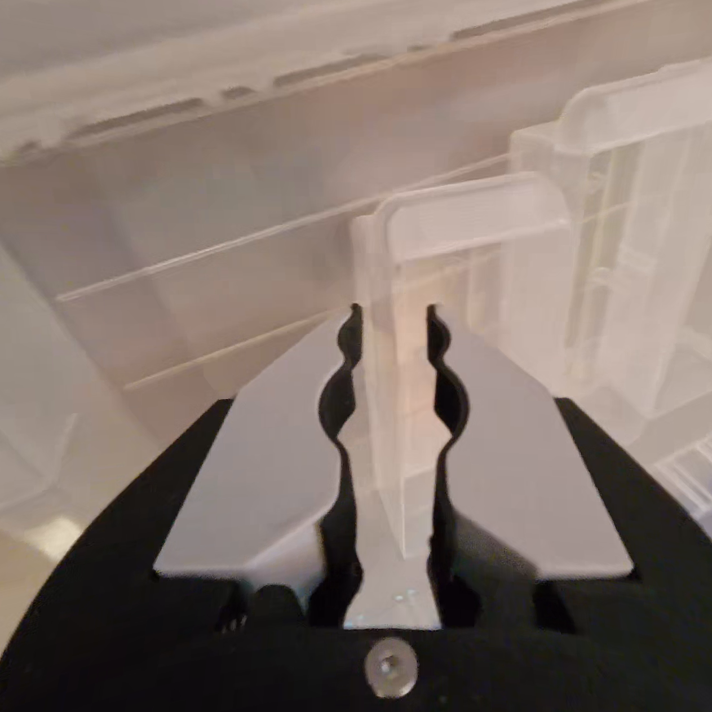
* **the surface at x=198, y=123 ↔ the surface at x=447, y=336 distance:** 84 mm.
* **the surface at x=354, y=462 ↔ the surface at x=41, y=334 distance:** 126 mm.
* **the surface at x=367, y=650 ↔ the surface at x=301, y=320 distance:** 121 mm.
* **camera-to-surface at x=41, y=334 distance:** 132 mm.
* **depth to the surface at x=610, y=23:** 134 mm.
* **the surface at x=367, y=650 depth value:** 51 mm.
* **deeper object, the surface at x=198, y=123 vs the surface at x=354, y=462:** The surface at x=354, y=462.
